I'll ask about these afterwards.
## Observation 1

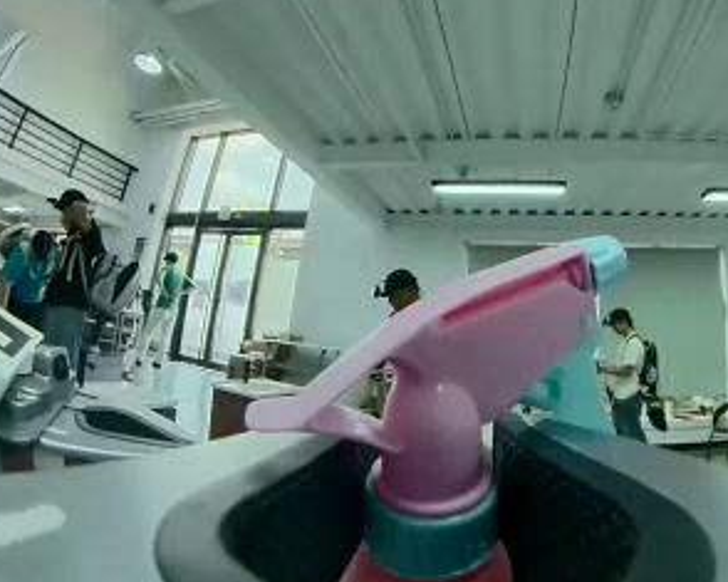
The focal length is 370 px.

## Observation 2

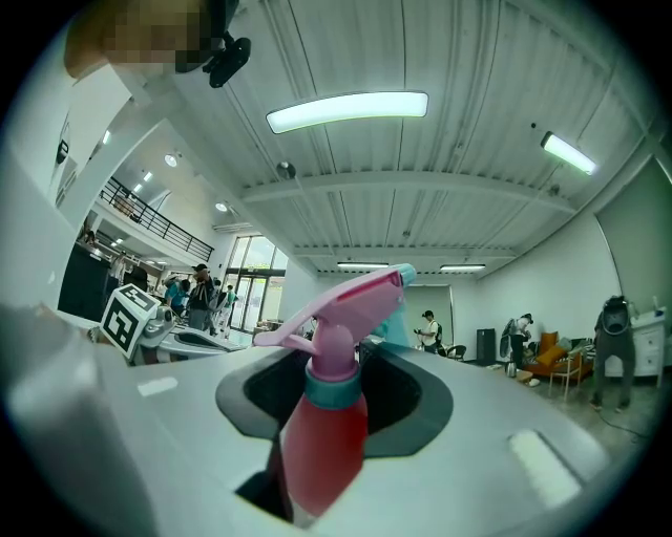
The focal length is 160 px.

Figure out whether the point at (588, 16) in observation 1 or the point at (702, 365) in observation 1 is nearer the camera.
point at (588, 16) in observation 1

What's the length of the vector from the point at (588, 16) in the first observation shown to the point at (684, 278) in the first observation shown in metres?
4.09

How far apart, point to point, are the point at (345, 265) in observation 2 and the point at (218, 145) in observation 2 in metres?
3.32

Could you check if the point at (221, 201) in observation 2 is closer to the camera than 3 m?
No

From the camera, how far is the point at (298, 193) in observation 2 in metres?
1.91

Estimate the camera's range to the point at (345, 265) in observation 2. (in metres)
3.85

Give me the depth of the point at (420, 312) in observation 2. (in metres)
4.82

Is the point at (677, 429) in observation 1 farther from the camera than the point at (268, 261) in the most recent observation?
No

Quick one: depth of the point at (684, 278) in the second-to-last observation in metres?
3.82

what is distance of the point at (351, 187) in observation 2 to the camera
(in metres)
1.74

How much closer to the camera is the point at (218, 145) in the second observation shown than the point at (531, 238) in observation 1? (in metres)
3.22

